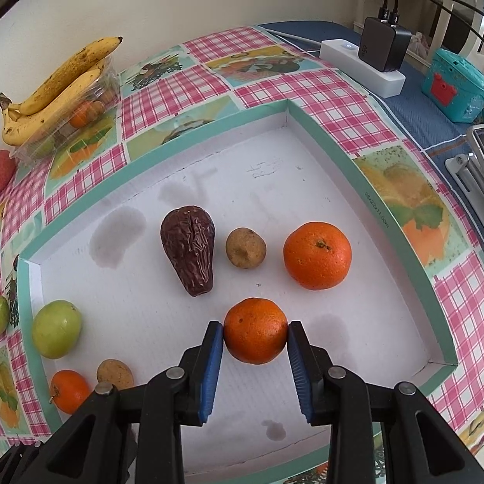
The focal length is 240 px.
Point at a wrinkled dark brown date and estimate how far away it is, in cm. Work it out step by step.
Location: (188, 249)
Edges: (180, 207), (205, 293)
Apparent span = √((205 − 180)² + (293 − 207)²) = 90 px
Actual span ≈ 5.2 cm
Depth = focal length × actual span ÷ apparent span = 240 × 5.2 ÷ 90 = 13.9 cm
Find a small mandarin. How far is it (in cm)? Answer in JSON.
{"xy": [255, 330], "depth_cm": 10.5}
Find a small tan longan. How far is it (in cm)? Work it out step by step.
Location: (246, 248)
Edges: (229, 233), (260, 264)
Apparent span = √((260 − 229)² + (264 − 233)²) = 44 px
Actual span ≈ 2.5 cm
Depth = focal length × actual span ÷ apparent span = 240 × 2.5 ÷ 44 = 13.6 cm
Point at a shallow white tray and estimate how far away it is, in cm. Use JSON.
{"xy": [305, 165], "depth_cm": 16.3}
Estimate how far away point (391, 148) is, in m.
0.17
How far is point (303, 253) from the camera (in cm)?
11.7
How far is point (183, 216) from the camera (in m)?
0.13
